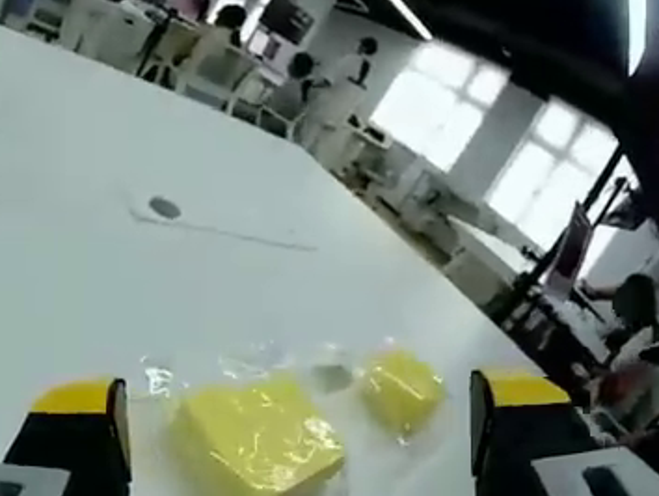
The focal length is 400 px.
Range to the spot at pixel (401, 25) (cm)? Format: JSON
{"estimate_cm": 564.9}
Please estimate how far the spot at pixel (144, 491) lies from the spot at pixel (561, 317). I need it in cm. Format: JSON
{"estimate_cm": 91.9}
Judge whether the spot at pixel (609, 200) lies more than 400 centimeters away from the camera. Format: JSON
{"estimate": false}
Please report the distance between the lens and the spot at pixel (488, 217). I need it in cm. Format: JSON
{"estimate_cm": 470.5}
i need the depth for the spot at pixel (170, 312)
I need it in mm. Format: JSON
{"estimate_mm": 294}
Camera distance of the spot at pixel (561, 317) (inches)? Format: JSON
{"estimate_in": 32.1}
